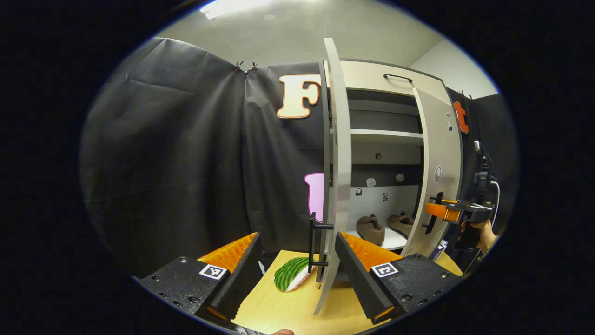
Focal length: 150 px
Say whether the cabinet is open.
yes, it's open
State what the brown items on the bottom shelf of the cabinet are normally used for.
wearing on the feet
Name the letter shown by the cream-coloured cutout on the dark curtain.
F
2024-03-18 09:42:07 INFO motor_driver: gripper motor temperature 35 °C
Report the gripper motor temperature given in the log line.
35 °C
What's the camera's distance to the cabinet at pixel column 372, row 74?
approximately 33.1 centimeters
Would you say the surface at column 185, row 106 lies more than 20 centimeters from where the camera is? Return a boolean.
true
